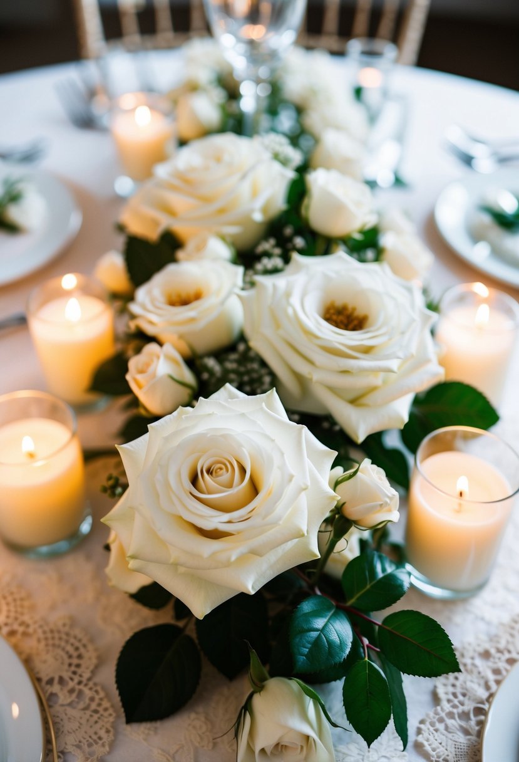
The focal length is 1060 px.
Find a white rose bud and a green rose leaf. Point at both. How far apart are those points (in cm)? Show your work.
White rose bud: pixel (161, 378), depth ≈ 55.1 cm
Green rose leaf: pixel (157, 673), depth ≈ 52.0 cm
Offset in the image plane ≈ 14.4 cm
Depth offset = 55.1 - 52.0 = 3.1 cm
Straight-line distance = sqrt(offset in the image plane^2 + depth offset^2) = sqrt(14.4^2 + 3.1^2) = 14.7 cm
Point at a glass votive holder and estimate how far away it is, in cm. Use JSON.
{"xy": [71, 335], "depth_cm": 66.7}
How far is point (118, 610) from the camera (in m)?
0.567
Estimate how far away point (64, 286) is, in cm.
70.9
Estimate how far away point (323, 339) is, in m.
0.527
